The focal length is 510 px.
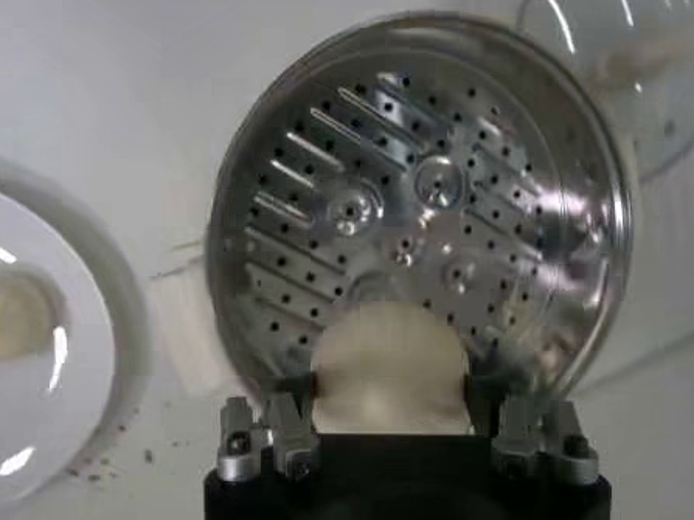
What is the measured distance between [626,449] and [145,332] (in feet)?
1.683

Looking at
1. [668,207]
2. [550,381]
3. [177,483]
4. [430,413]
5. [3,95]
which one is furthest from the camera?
[668,207]

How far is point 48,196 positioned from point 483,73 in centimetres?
39.2

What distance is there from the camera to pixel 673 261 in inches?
25.00

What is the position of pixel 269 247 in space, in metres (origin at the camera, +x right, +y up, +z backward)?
(-0.056, 0.009, -0.373)

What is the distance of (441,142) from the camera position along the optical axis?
0.387m

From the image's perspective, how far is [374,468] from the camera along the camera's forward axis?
0.488ft

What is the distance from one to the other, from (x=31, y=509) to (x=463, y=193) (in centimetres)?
52.0

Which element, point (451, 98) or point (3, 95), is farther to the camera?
point (3, 95)

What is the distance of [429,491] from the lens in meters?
0.138

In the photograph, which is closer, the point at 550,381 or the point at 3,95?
the point at 550,381

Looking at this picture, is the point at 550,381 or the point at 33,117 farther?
the point at 33,117

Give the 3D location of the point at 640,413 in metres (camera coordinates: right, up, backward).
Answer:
(0.337, -0.177, -0.566)

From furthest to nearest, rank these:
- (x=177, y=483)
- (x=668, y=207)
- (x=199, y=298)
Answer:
(x=668, y=207), (x=177, y=483), (x=199, y=298)

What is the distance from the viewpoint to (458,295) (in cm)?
41.2

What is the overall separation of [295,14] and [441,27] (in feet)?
0.745

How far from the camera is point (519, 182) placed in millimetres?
408

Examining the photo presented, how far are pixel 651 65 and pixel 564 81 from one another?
0.296 m

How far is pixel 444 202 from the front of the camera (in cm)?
39.5

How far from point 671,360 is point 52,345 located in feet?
2.349

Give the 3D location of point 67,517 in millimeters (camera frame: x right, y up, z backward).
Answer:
(-285, -263, -523)

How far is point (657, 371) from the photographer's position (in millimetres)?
628

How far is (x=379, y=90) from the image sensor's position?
1.213 ft
